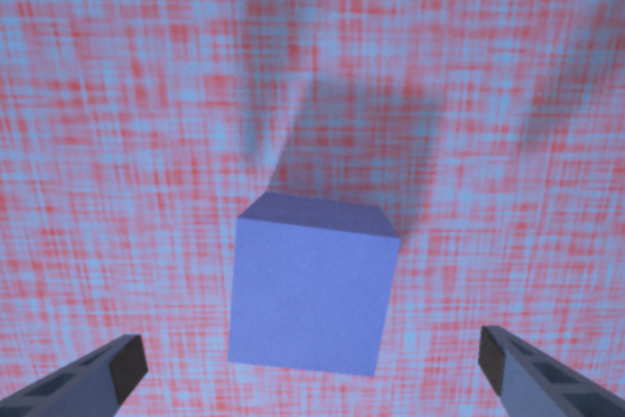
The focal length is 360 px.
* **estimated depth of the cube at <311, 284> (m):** 0.115
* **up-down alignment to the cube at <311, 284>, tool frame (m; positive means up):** 0.015
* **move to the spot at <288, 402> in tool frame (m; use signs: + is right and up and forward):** [-0.019, -0.074, 0.063]
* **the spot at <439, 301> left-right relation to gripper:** right
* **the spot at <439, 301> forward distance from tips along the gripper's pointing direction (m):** 0.066
